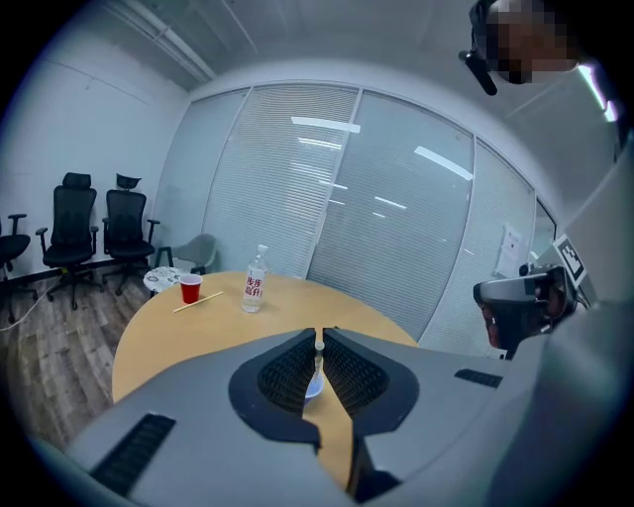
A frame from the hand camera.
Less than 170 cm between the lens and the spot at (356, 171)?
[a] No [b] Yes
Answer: b
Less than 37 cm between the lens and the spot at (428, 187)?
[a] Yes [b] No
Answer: b
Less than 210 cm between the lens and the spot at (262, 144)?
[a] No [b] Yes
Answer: b
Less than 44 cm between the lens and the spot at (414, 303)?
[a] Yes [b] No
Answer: b
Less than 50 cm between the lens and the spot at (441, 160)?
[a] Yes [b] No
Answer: b
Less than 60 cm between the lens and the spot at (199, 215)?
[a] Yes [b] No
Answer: b
